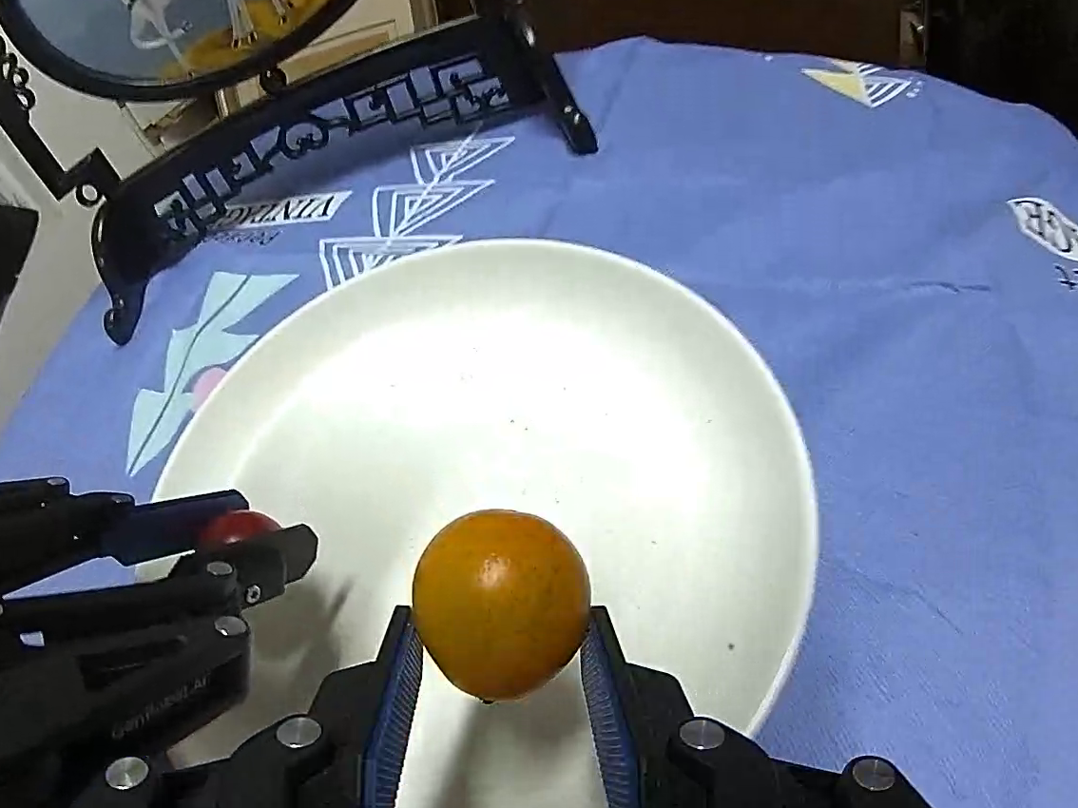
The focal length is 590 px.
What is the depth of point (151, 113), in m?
1.021
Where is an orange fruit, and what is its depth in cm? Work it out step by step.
Location: (501, 585)
Edges: (452, 523), (551, 677)
Span in the image = √((551 - 452)² + (677 - 523)²) = 183 px
True span ≈ 3.5 cm
Distance from the camera = focal length × true span / span in the image = 590 × 3.5 / 183 = 11.3 cm
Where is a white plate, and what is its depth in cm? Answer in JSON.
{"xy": [559, 383], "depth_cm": 23.4}
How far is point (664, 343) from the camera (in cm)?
21.5
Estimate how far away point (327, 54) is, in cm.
95.8
